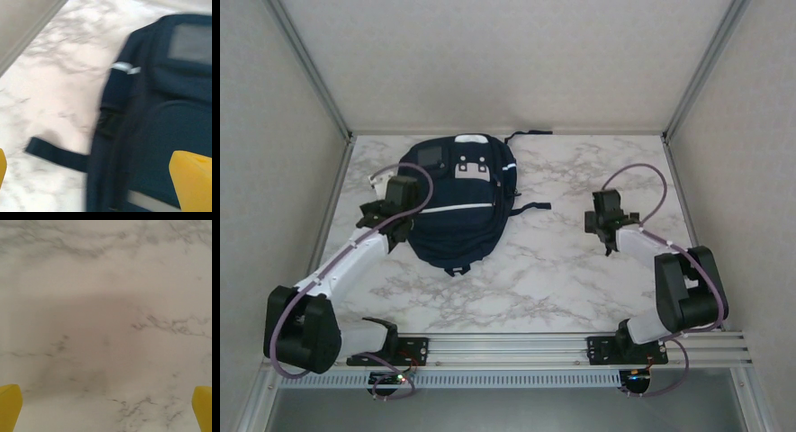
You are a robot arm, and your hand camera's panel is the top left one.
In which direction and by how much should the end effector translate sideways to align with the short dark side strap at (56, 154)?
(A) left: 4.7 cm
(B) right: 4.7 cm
A
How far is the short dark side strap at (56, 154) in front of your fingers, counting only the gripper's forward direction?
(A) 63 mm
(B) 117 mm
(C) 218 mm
B
